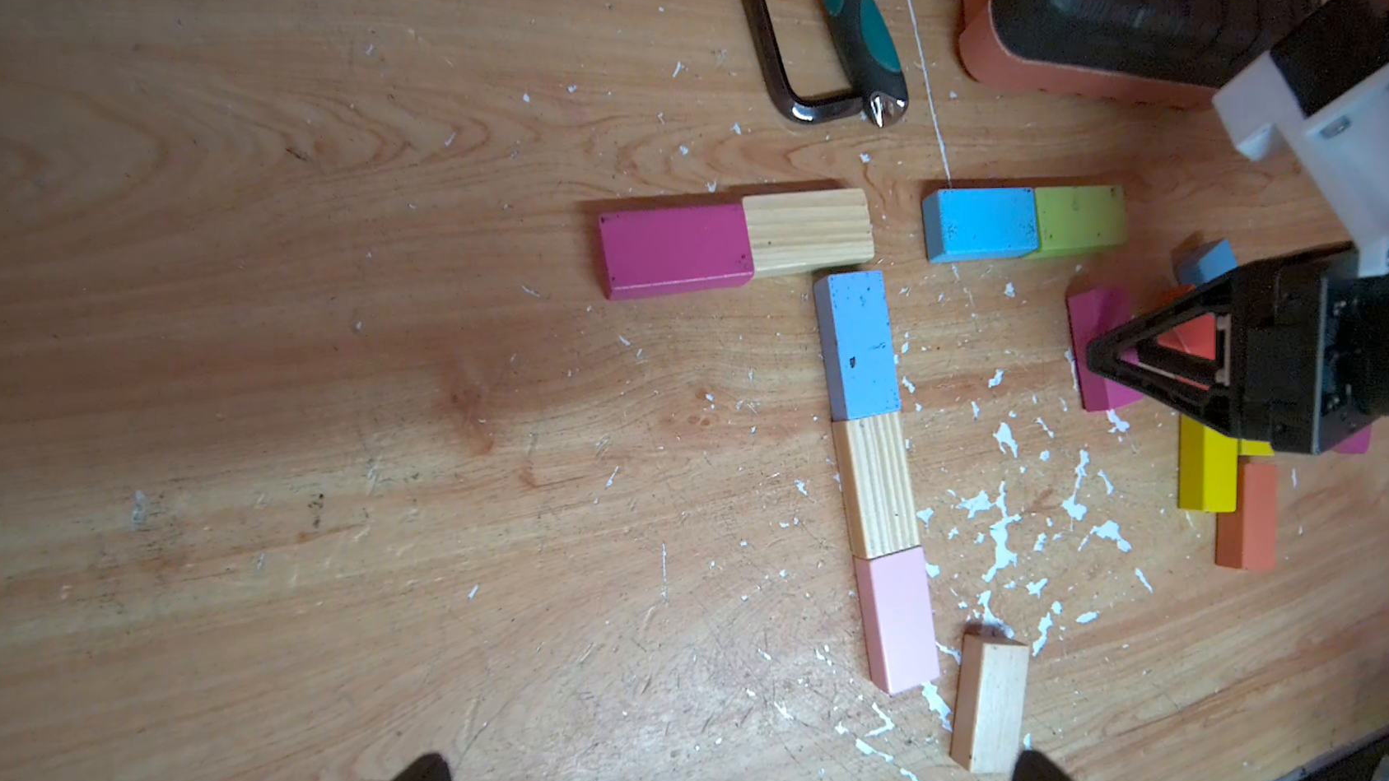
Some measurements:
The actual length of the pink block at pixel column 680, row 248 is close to 6cm.
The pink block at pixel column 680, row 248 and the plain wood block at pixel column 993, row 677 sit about 24cm from each other.
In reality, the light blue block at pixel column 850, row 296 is 3cm wide.
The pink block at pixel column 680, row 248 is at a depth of 22cm.
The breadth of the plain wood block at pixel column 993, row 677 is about 3cm.
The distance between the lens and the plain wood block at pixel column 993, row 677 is 27cm.
